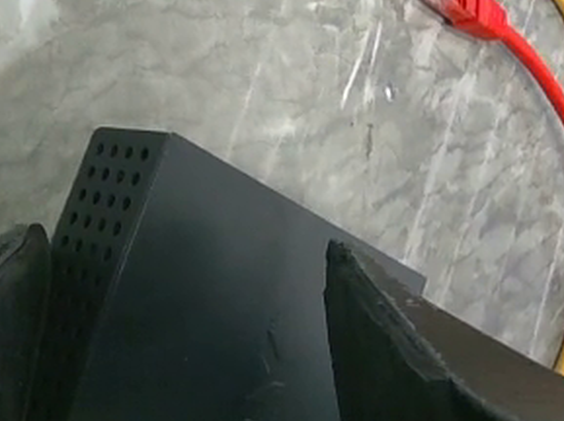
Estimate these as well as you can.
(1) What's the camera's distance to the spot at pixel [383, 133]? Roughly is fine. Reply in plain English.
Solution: It's about 233 mm away.
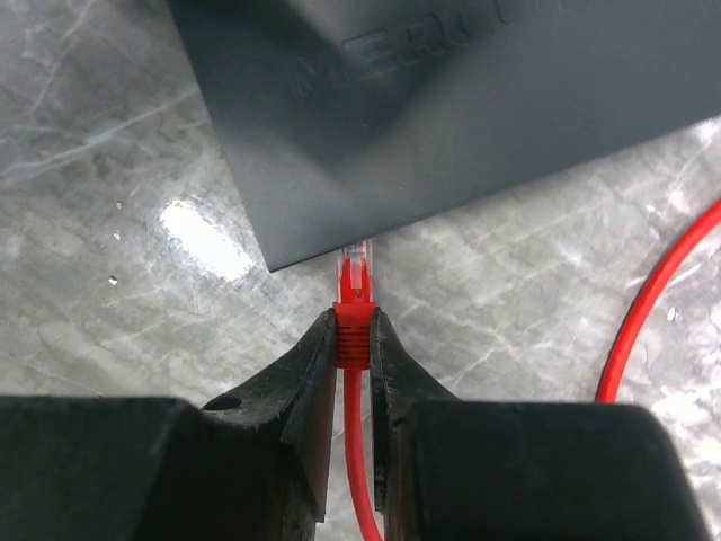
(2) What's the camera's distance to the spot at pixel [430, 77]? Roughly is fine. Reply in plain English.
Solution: It's about 129 mm away.
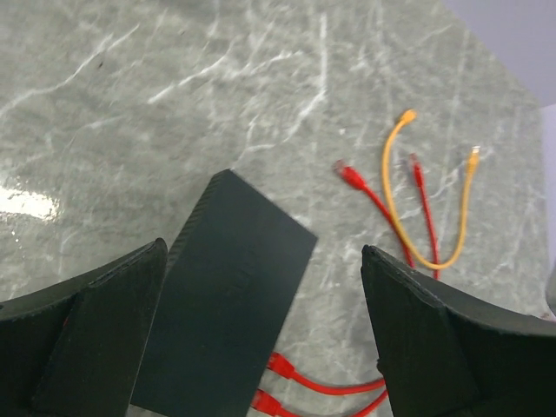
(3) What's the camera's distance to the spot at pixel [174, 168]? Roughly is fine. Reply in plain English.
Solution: It's about 248 mm away.
